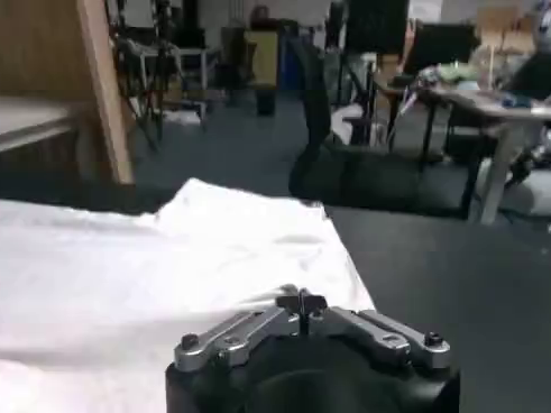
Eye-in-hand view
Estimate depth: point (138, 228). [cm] 39.5 cm.
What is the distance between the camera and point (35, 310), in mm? 274 mm.
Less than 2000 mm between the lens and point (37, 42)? Yes.
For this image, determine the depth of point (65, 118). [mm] 1019 mm.
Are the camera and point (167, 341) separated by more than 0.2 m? Yes.
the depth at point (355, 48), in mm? 2092 mm.
